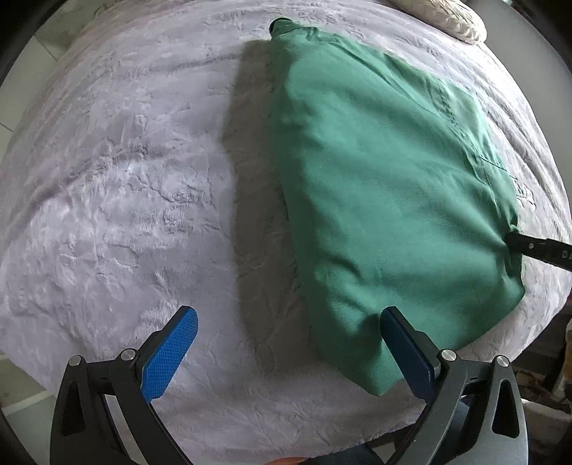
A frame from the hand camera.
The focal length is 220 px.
the lilac plush blanket seen at x=118, y=200 depth (cm): 17.1
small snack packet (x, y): Not visible
green garment (x, y): x=375, y=171
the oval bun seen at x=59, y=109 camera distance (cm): Not in view
the point at x=336, y=257 camera distance (cm): 11.9
